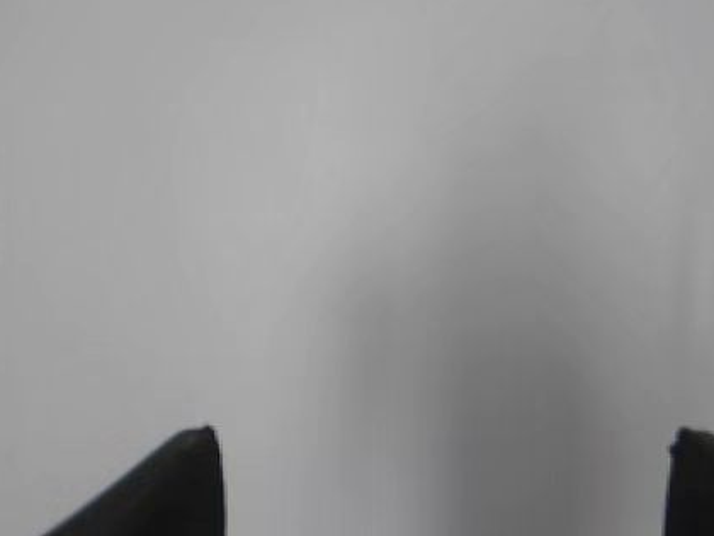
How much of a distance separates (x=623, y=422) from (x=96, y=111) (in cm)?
23.7

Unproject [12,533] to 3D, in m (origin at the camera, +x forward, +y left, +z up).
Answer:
(0.347, 0.136, -0.105)

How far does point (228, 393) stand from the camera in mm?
335

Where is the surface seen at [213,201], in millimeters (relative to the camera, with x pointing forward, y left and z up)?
(330, 55, 26)

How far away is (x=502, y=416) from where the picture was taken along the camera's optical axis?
12.79 inches

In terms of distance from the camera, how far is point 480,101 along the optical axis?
317mm

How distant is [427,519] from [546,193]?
0.451ft

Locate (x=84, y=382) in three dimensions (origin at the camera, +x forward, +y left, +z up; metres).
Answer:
(0.340, 0.106, -0.045)

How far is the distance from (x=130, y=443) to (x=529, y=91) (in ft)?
0.683

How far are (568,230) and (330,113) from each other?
10.2 cm

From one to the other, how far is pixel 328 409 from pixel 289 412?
0.015 meters

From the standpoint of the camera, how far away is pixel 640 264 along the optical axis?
0.315 m

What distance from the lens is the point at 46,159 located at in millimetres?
335

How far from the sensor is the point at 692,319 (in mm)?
315

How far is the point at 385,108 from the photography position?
32.1 centimetres

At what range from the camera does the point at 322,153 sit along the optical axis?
0.325m

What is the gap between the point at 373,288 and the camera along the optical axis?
32.6cm
